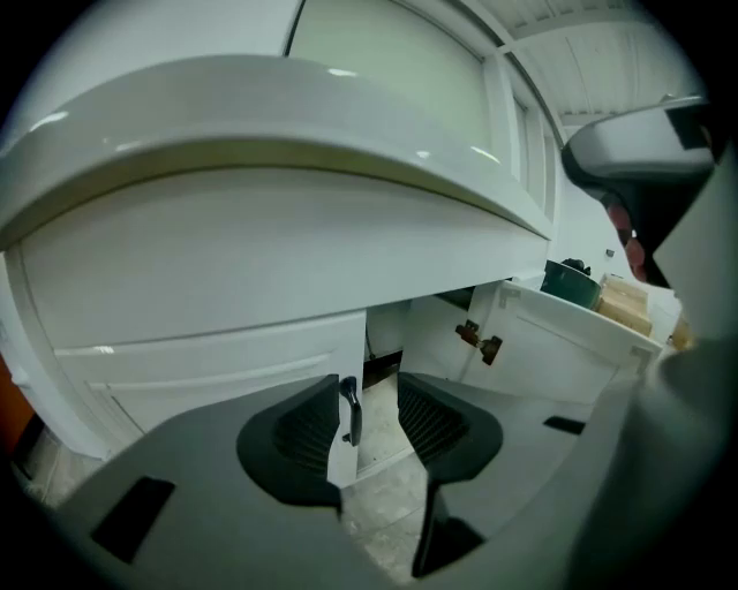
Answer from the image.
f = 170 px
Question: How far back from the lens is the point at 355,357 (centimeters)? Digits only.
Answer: 13.9

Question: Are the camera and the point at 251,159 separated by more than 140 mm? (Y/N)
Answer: N

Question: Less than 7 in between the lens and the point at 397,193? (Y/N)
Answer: Y

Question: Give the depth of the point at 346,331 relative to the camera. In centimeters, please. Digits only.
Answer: 12.5

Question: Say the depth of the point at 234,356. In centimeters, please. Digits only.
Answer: 8.9

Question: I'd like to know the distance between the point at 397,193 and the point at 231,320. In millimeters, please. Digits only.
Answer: 126

